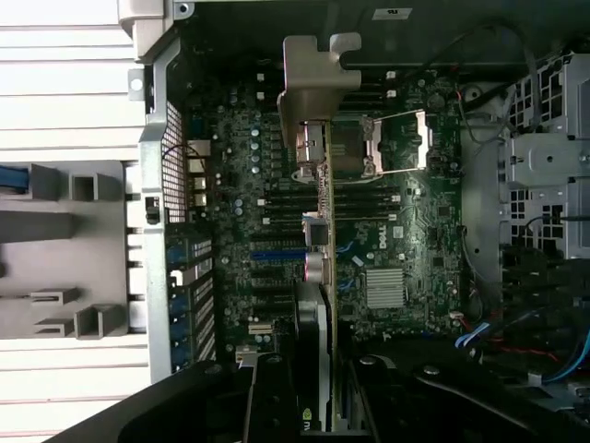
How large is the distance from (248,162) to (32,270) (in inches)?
11.15

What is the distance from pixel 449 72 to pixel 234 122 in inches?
9.91

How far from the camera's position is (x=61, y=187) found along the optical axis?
42.2 centimetres

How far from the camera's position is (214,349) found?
1.316ft

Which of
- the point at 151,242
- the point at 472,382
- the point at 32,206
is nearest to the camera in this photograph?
the point at 472,382

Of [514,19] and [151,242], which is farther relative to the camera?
[514,19]

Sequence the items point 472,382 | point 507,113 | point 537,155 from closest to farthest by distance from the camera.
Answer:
point 472,382
point 537,155
point 507,113

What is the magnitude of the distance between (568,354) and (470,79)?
312mm

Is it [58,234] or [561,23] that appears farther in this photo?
[58,234]

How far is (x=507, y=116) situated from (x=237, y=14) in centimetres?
30.1

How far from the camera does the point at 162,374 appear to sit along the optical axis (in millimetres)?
263

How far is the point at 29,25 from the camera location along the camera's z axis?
421 mm

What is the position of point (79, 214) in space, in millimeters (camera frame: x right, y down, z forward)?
(-252, -13, 423)

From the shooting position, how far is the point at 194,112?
40.4 cm

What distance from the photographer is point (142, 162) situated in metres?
0.26

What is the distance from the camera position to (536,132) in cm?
35.8

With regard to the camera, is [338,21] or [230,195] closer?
[338,21]

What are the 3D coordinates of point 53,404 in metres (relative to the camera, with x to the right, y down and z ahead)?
(-0.289, 0.215, 0.432)

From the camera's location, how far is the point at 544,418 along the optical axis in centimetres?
7.7

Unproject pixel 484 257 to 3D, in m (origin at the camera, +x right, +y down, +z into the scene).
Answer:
(0.228, 0.037, 0.432)

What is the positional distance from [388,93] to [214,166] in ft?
0.68

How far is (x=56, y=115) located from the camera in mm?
425

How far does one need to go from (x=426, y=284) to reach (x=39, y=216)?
1.387 ft
